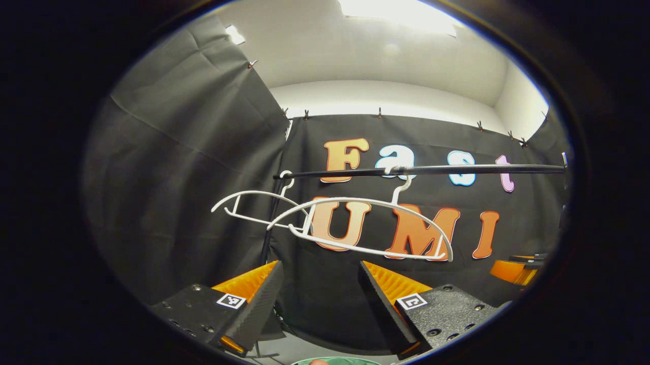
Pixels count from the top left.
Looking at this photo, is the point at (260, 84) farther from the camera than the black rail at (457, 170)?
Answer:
yes
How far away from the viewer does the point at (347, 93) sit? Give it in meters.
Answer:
approx. 1.78 meters
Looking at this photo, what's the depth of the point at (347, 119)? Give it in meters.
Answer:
approx. 1.00 meters
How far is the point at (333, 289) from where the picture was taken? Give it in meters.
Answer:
approx. 0.70 meters
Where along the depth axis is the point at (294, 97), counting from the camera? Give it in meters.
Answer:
approx. 1.98 meters
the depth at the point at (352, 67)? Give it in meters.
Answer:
approx. 1.55 meters
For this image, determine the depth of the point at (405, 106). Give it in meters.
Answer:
approx. 1.50 meters
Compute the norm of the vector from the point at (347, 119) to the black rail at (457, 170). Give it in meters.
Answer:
approx. 0.92 meters
